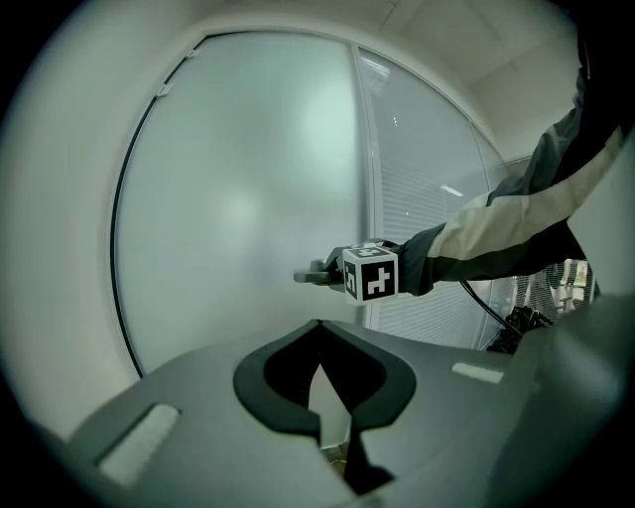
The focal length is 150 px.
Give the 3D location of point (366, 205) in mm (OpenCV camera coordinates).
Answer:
(148, -142, 432)

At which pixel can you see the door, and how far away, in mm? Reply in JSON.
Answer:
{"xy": [238, 198], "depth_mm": 356}

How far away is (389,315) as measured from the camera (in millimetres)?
469

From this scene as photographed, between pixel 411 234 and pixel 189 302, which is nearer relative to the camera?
pixel 189 302

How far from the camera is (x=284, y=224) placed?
1.272 feet

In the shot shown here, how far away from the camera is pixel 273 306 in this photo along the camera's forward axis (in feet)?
1.260

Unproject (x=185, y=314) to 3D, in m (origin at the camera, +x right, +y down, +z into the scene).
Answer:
(-0.377, 0.175, 0.324)

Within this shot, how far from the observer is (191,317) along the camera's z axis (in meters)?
0.330

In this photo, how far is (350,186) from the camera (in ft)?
1.416

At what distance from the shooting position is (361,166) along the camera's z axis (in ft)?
1.439

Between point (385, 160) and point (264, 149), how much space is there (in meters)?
0.399

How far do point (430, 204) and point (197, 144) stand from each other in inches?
33.51

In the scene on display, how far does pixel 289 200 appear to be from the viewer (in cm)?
38.9

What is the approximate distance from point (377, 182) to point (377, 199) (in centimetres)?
6.2

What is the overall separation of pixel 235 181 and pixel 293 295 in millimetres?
349

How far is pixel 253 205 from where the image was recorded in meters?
0.367

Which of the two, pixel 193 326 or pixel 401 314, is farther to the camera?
pixel 401 314
